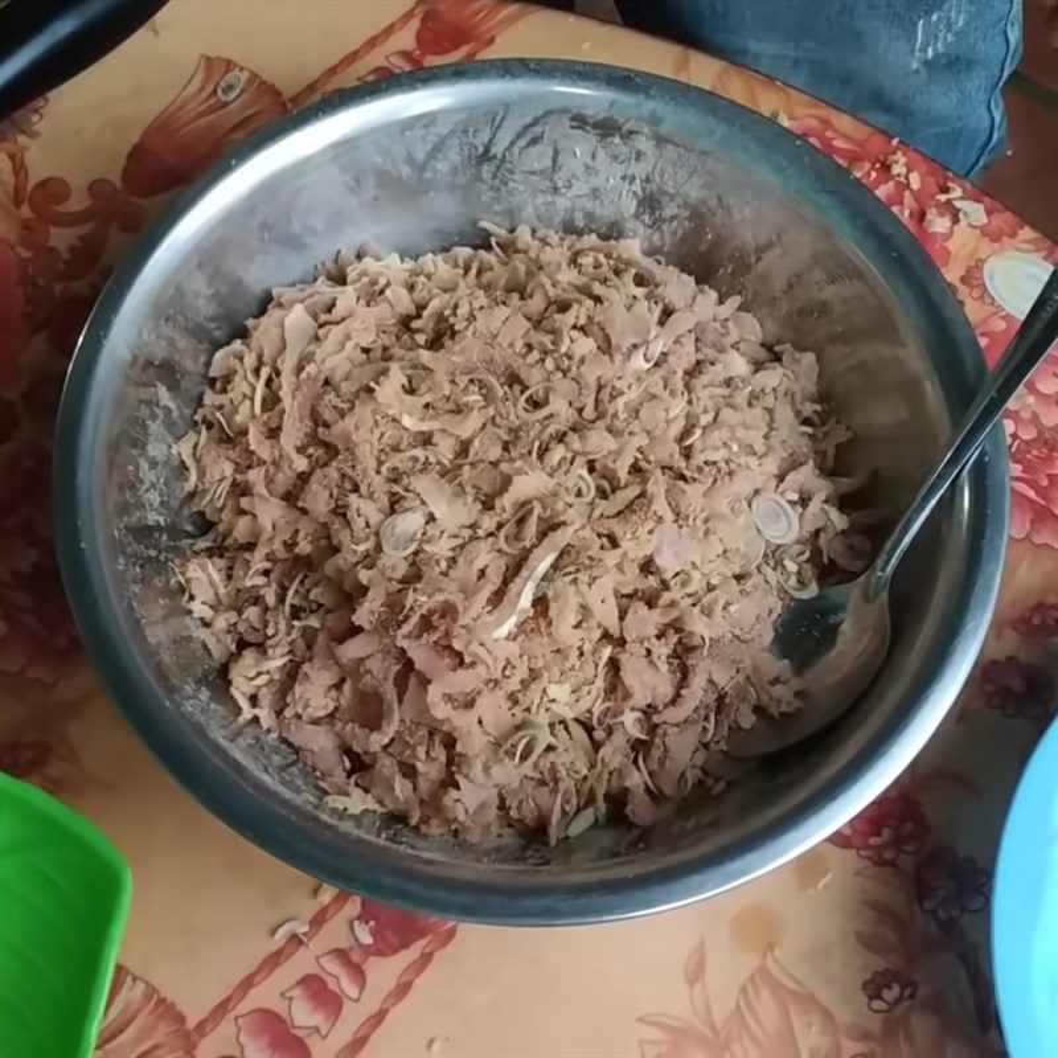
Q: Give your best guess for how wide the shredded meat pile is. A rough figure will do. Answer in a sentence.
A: I'd estimate 205 mm.
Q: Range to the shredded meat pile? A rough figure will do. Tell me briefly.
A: About 611 mm from the camera.
